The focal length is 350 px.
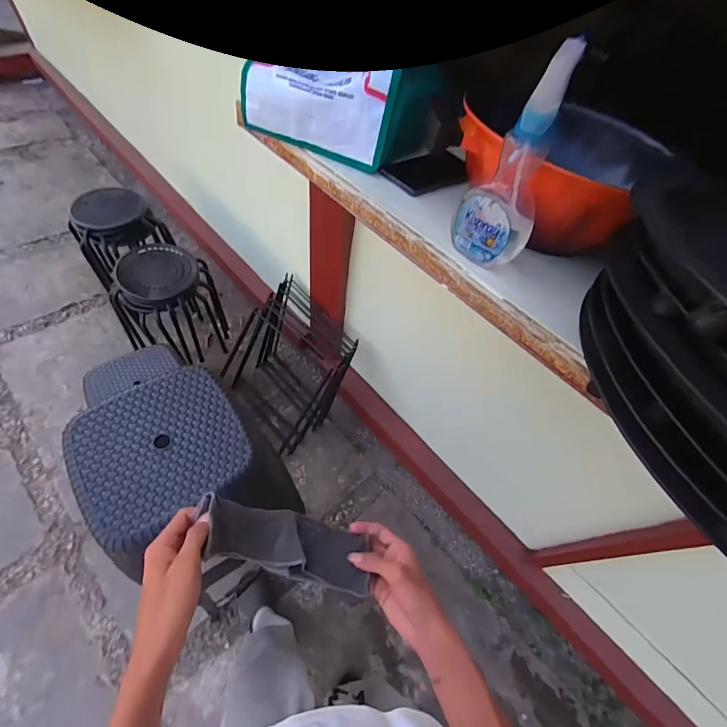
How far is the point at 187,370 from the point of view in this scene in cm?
68.1

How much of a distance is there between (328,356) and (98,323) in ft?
4.014

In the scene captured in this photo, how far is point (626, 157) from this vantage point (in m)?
0.483

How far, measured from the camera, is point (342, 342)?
4.850 feet

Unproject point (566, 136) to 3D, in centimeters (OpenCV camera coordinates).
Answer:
(29.1, -32.5, 50.7)

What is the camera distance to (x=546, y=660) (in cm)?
124.8

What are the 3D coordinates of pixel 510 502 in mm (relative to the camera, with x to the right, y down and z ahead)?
(536, 506, 1290)

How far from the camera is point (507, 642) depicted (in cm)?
130.4

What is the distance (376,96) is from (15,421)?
1898 mm

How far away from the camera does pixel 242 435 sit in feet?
2.049

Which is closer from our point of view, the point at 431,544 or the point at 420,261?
the point at 420,261

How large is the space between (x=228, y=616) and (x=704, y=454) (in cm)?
143.9

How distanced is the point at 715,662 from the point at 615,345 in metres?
1.227

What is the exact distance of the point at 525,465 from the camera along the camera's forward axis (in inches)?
48.40

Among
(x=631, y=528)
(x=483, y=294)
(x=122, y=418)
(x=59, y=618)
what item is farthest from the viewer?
(x=59, y=618)

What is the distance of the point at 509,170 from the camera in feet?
1.155

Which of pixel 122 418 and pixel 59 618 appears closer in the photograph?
pixel 122 418

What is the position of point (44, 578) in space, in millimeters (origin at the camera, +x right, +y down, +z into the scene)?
(-1099, 741, 1217)

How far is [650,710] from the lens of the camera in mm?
1094

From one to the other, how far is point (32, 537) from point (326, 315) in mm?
1328

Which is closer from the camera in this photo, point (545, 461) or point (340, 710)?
point (340, 710)

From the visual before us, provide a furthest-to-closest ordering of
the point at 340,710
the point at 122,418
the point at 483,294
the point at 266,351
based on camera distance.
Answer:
the point at 266,351 → the point at 122,418 → the point at 340,710 → the point at 483,294

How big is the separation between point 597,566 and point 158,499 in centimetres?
123.5
